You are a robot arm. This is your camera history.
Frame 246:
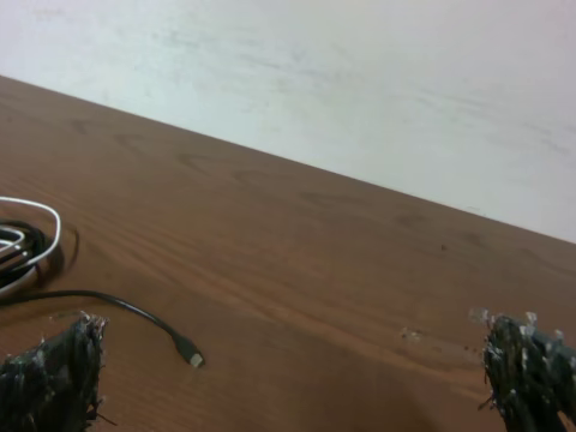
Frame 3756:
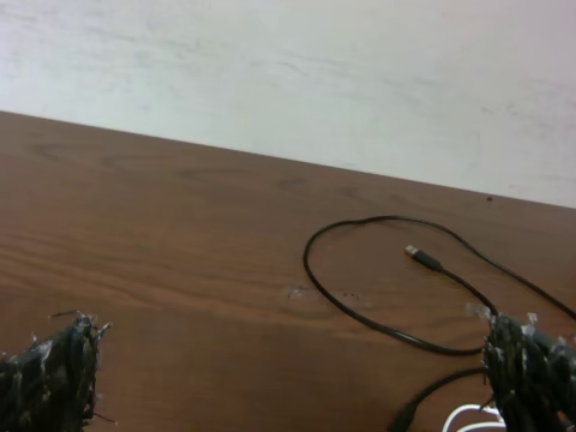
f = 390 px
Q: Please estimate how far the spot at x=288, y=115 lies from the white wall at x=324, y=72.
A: 7.8 centimeters
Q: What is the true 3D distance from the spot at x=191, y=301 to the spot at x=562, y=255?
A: 47.0 centimeters
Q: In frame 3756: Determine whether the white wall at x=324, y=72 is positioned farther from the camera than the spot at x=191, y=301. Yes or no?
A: Yes
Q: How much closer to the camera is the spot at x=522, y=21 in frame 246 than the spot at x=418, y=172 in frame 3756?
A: 15.0 centimeters
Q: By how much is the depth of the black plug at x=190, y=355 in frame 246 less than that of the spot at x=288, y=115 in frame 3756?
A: 28.0 centimeters
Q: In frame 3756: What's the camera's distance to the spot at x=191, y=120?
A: 57.7 centimeters
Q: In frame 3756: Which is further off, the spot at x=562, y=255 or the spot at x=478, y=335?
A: The spot at x=562, y=255
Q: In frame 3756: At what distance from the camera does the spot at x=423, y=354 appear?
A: 32.1 centimeters
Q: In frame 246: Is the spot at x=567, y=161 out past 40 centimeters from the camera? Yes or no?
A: Yes
